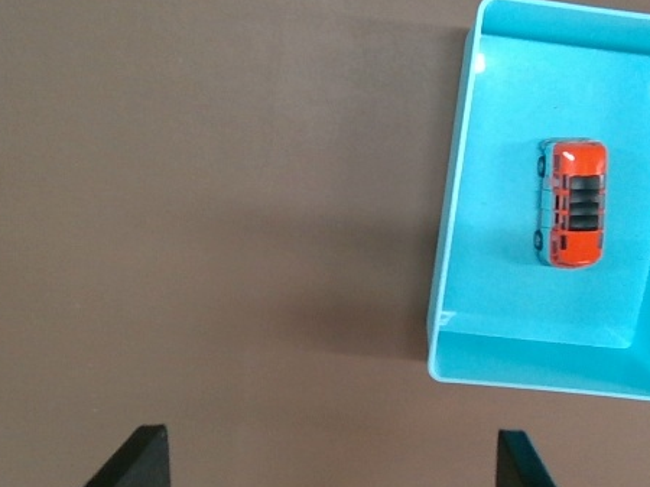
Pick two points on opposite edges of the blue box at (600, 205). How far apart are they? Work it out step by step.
Physical size ≈ 32.2 cm
Endpoints: (575, 391), (627, 12)
Apparent size = √((627 − 575)² + (391 − 12)²) = 383 px
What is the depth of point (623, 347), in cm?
58.7
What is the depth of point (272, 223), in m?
0.56
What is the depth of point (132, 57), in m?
0.52
